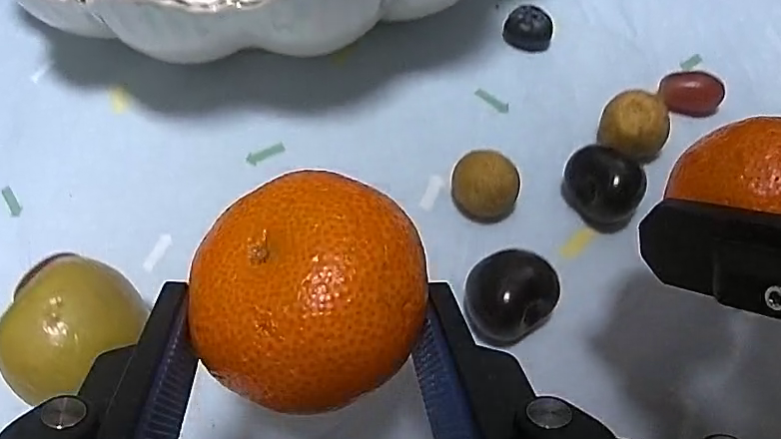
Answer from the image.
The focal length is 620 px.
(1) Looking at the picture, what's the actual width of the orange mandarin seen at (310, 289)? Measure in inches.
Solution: 1.7 in
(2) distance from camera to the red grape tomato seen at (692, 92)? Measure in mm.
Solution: 215 mm
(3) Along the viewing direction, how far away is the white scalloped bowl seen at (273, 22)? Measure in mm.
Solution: 198 mm
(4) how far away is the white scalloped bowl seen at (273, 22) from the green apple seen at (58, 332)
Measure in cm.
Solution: 11.7 cm
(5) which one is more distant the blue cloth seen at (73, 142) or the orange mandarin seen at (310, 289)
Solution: the blue cloth
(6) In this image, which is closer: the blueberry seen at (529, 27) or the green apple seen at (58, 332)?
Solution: the green apple
